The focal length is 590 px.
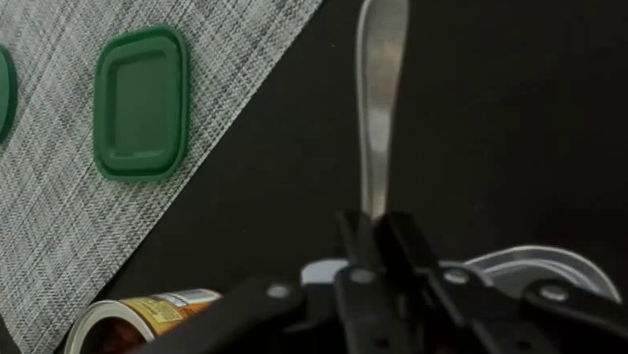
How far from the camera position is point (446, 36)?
0.799 feet

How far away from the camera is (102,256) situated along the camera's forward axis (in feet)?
1.248

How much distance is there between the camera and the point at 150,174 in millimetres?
346

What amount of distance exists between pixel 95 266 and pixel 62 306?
5.3cm

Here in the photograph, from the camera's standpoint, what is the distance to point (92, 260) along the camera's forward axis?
386mm

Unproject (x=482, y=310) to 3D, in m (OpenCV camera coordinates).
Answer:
(0.032, 0.026, 0.116)

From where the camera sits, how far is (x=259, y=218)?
30.1 centimetres

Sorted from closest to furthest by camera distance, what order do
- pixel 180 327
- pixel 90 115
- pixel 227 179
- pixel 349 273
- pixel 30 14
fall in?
pixel 180 327 → pixel 349 273 → pixel 227 179 → pixel 90 115 → pixel 30 14

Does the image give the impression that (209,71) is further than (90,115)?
No

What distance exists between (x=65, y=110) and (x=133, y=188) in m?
0.100

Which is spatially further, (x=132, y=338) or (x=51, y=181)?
(x=51, y=181)

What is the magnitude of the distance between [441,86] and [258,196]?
0.356 ft

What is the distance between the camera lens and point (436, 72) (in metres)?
0.245

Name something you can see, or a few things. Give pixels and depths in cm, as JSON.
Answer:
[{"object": "spoon", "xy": [379, 88], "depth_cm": 17.3}]

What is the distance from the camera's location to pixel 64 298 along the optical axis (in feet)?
1.327

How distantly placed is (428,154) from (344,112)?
46 mm

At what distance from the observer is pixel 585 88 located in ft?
0.697

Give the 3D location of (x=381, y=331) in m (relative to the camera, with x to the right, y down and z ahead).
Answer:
(0.011, 0.026, 0.102)
